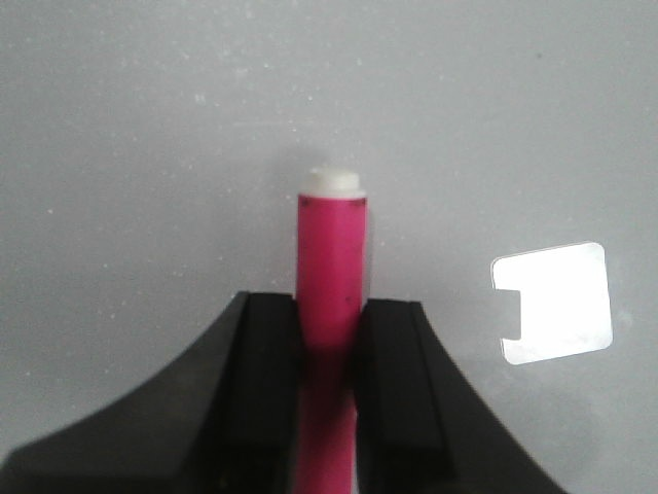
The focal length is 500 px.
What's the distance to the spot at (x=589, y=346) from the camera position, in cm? Maybe 14.5 cm.
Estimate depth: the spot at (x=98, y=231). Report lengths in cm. About 14.3 cm.
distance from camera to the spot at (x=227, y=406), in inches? Roughly 3.2 in from the viewpoint.
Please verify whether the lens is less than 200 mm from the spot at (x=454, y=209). Yes.
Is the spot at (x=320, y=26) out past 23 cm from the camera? No.
